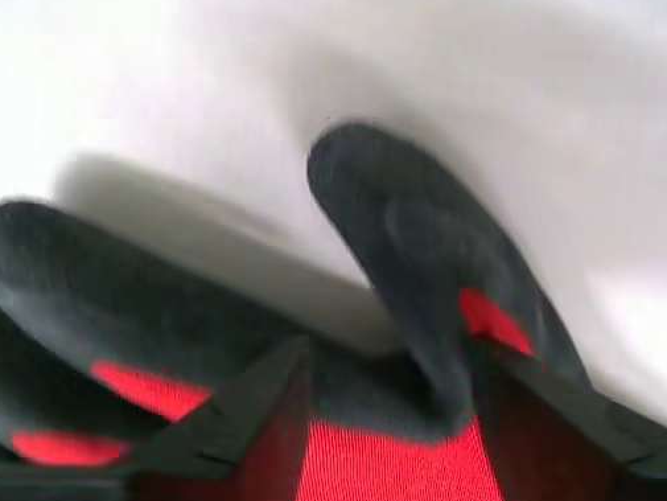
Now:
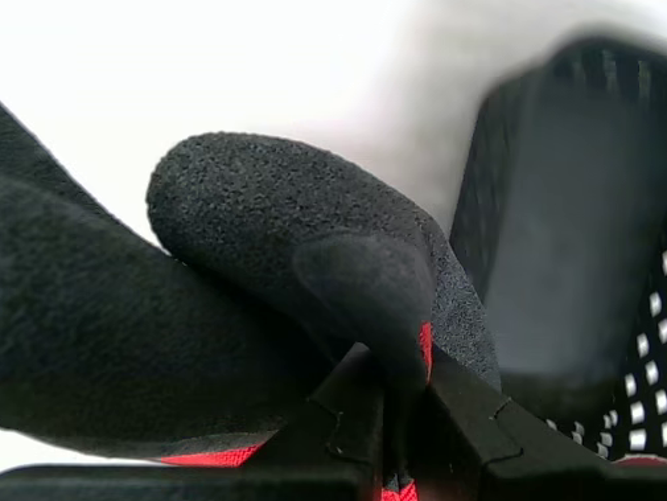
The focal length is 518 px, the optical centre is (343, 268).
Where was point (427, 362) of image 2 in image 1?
on the gripper
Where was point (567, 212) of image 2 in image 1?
out of view
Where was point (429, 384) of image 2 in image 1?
on the gripper
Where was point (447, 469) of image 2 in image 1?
on the gripper
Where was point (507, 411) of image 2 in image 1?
on the gripper
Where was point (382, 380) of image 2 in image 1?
on the gripper
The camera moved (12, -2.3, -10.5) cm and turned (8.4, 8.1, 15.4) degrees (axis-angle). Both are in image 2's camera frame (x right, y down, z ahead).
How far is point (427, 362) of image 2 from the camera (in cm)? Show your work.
Same point in image 1: it moves with the camera, so can't triangulate
Depth by eye ~ 8.4 cm
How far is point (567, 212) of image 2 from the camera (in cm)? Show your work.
Same point in image 1: out of view, so can't triangulate
Depth by eye ~ 27.3 cm
